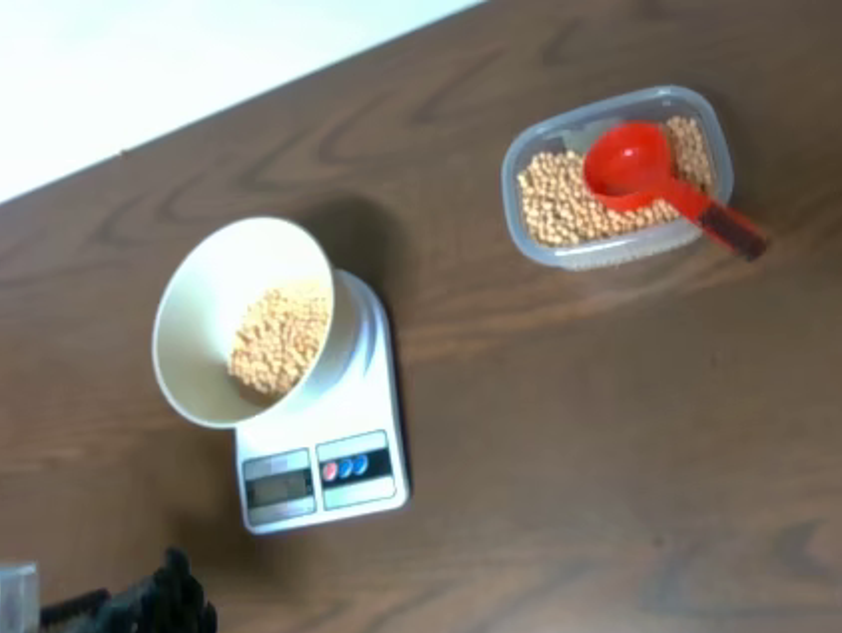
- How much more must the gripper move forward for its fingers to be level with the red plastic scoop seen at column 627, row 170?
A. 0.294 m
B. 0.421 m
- B. 0.421 m
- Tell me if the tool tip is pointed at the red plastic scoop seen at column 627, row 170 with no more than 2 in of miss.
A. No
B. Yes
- A. No
